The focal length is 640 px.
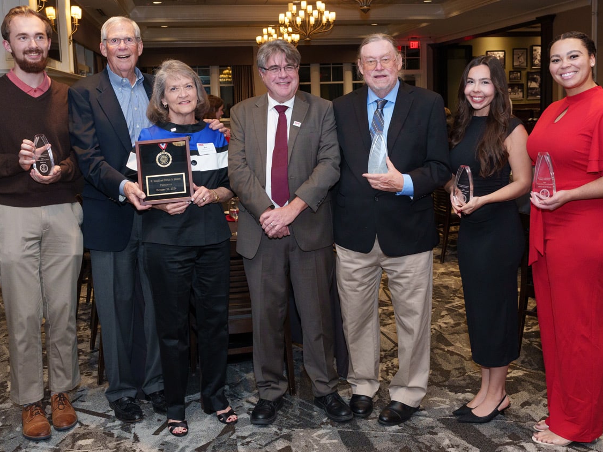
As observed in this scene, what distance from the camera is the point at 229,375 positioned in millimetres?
4010

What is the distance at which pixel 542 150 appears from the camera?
2889 mm

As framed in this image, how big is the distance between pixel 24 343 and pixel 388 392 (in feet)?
6.33

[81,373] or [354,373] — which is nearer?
[354,373]

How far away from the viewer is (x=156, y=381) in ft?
11.6

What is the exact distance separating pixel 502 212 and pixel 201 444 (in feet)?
5.91

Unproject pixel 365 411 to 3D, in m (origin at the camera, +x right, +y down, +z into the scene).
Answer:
(0.33, 0.95, 3.29)

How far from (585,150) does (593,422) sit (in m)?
1.24

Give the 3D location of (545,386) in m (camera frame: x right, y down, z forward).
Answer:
(1.39, 0.91, 3.64)

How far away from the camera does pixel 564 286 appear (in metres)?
2.90

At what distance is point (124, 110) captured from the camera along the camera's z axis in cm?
326

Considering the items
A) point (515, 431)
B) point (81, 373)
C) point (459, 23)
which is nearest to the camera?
point (515, 431)

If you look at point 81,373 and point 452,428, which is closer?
point 452,428

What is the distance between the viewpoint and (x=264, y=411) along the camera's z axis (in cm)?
327

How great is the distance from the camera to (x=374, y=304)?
331cm

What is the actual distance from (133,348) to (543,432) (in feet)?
6.98

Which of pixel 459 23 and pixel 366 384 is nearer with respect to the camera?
pixel 366 384

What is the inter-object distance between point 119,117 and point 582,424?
8.61ft

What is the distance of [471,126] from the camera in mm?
3090

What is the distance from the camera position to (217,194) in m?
3.08

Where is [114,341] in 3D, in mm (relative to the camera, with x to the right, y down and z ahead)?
(-965, 598, 3354)

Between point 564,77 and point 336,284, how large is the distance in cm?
155

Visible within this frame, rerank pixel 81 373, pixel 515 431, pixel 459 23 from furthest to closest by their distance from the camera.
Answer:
pixel 459 23 > pixel 81 373 > pixel 515 431
